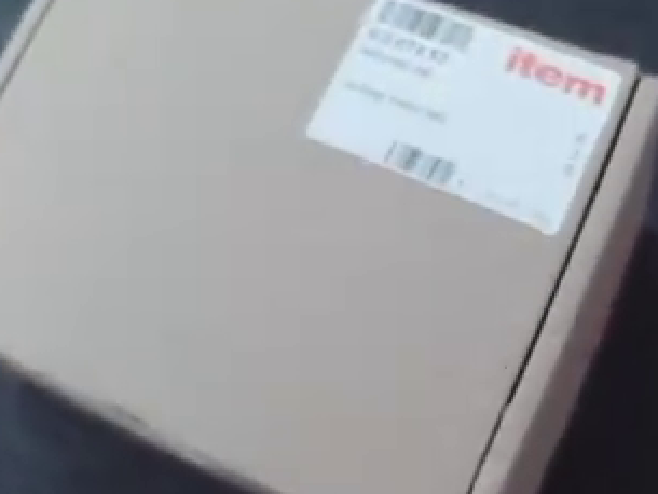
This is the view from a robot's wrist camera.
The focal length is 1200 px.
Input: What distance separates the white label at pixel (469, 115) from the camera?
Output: 11.3 inches
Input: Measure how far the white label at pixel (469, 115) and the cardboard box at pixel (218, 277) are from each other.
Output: 2.8 inches
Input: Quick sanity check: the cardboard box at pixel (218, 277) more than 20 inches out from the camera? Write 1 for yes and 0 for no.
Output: 0
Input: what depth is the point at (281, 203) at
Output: 11.4 inches
